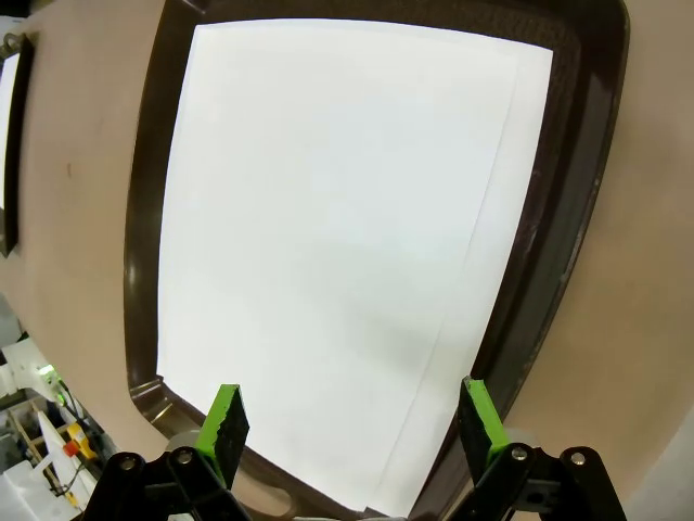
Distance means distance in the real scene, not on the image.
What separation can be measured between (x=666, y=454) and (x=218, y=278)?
0.309 m

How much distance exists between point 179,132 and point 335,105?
131 mm

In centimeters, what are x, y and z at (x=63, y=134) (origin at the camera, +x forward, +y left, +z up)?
(36.0, 34.5, 16.8)

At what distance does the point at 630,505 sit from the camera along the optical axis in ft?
0.536

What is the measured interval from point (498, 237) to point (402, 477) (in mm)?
158

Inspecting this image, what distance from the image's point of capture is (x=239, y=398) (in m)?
0.131

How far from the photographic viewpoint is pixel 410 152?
0.610ft

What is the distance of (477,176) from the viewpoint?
17.4cm

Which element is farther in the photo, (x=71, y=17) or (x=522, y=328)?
(x=71, y=17)

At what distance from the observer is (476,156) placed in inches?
6.77

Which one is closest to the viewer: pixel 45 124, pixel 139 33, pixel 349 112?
pixel 349 112

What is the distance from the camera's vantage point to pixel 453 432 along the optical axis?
0.668ft

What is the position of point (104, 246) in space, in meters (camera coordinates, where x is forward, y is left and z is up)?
(0.342, 0.248, 0.027)

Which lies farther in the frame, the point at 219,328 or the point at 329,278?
the point at 219,328

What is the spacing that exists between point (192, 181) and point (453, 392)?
0.718ft

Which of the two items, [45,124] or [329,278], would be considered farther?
[45,124]

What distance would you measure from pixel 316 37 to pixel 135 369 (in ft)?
1.010

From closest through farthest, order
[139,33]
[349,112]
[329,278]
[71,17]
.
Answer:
1. [349,112]
2. [329,278]
3. [139,33]
4. [71,17]

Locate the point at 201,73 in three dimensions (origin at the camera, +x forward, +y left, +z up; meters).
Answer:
(0.237, 0.104, 0.141)

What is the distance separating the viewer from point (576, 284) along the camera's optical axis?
16.5cm

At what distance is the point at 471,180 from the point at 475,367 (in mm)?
94

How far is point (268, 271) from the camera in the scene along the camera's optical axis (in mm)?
240

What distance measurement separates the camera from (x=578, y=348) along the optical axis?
0.169 meters
